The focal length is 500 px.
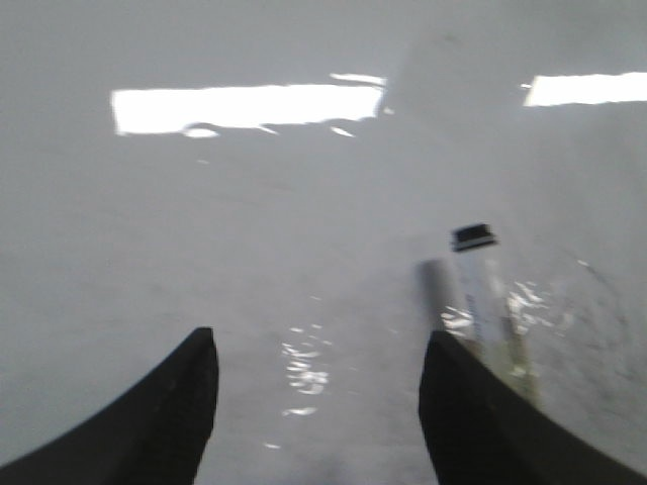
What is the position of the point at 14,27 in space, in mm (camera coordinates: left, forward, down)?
(100, 162, -63)

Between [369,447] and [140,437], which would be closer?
[140,437]

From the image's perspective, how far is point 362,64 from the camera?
214mm

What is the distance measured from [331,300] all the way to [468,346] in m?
0.062

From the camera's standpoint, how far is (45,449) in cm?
6.6

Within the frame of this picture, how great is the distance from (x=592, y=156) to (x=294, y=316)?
184 mm

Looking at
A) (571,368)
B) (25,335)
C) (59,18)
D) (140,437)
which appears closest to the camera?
(140,437)

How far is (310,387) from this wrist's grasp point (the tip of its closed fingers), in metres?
0.061

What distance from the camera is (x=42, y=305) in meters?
0.147

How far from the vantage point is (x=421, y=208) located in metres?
0.208

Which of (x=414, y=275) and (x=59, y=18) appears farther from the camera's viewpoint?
(x=414, y=275)

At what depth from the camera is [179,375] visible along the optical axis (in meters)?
0.087

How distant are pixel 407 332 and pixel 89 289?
0.113 meters

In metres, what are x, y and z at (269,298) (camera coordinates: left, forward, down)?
(0.019, 0.174, 0.027)

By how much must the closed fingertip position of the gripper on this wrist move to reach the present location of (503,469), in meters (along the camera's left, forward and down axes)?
(-0.026, -0.044, 0.003)

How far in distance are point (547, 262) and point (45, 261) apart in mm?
201

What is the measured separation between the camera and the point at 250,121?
18.6cm

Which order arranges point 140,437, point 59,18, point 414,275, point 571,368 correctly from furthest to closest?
1. point 571,368
2. point 414,275
3. point 59,18
4. point 140,437

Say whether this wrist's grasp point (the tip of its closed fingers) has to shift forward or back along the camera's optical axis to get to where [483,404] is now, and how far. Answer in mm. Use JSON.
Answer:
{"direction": "back", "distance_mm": 33}

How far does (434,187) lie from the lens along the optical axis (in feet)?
0.701

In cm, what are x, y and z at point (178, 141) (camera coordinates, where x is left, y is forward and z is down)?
(5.1, 17.4, -2.8)

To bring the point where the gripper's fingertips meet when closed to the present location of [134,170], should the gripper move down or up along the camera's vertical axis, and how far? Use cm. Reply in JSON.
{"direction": "up", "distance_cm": 5.0}

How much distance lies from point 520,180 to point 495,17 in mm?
87

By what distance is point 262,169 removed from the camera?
184 millimetres

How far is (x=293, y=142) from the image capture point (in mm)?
192

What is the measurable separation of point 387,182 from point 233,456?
11.5 centimetres

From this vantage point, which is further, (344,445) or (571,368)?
(571,368)
